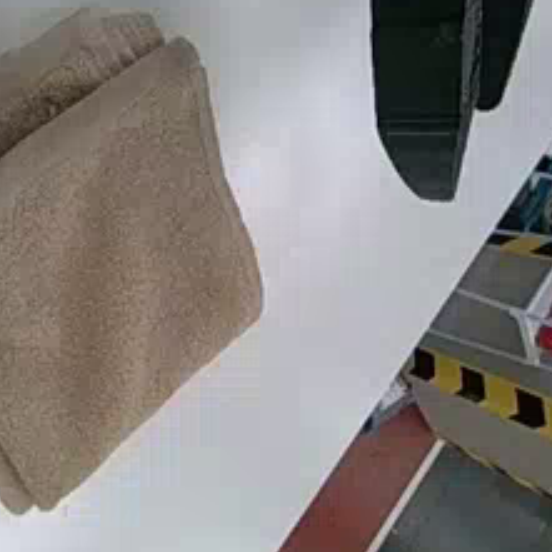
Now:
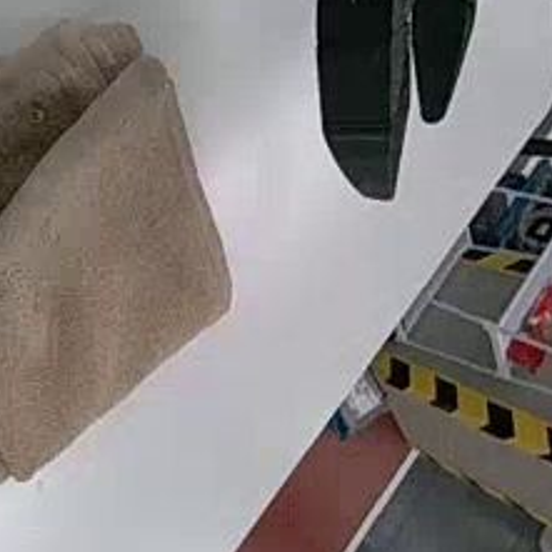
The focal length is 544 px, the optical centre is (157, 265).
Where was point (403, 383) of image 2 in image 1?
[428, 373]
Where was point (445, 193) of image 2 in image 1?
[482, 181]
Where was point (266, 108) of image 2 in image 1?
[295, 99]
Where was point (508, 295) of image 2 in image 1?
[536, 281]
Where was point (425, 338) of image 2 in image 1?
[450, 327]
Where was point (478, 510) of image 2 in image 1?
[505, 499]
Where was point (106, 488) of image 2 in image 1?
[136, 507]
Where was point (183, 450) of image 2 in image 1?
[215, 464]
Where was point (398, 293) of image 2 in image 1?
[434, 288]
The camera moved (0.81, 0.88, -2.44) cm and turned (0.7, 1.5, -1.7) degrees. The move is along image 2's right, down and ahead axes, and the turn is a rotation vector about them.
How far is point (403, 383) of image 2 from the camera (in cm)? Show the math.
Same point in image 1: (428, 373)
Lens distortion: small
Without the rotation = (428, 373) rotated by (-0.7, -1.5, 1.7) degrees = (408, 386)
Parallax in x = 408 - 403 = 5 px, too small to triangulate
Depth ≈ 212.4 cm
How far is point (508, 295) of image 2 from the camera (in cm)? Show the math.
Same point in image 1: (536, 281)
Lens distortion: small
Without the rotation = (536, 281) rotated by (-0.7, -1.5, 1.7) degrees = (515, 298)
Parallax in x = 515 - 508 = 7 px, too small to triangulate
Depth ≈ 208.5 cm
